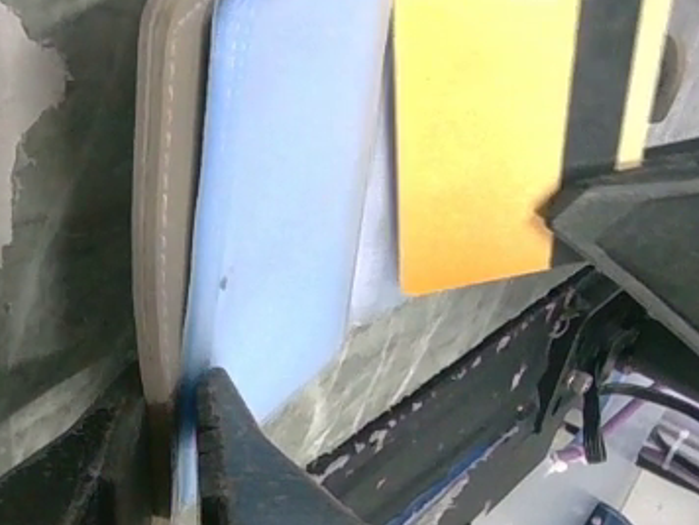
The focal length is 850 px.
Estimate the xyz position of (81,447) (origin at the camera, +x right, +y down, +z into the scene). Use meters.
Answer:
(-0.032, 0.022, 0.099)

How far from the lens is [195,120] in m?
0.121

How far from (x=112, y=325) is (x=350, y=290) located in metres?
0.059

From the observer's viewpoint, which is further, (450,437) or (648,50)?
(450,437)

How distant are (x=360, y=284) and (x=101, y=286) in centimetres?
7.3

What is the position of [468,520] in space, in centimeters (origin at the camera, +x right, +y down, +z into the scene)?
(5.3, 11.8, 40.0)

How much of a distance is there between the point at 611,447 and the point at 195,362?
57.7 centimetres

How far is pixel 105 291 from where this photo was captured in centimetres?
14.6

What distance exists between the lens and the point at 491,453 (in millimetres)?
375

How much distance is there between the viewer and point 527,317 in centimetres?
35.5

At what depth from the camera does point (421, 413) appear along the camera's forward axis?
300 millimetres

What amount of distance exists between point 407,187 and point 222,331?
2.38 inches

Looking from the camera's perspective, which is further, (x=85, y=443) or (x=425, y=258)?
(x=425, y=258)

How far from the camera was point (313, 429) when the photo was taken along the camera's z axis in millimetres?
239

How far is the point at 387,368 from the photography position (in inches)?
10.31

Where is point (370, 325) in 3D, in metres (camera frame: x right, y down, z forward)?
(0.005, 0.017, 0.238)

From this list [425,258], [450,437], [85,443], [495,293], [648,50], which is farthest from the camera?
[450,437]

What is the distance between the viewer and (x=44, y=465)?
0.093 meters

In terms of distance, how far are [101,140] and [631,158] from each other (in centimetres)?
11.9

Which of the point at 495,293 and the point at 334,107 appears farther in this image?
the point at 495,293

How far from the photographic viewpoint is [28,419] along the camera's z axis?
0.143 meters

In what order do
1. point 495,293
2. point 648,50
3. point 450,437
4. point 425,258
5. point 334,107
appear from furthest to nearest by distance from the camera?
1. point 450,437
2. point 495,293
3. point 425,258
4. point 648,50
5. point 334,107
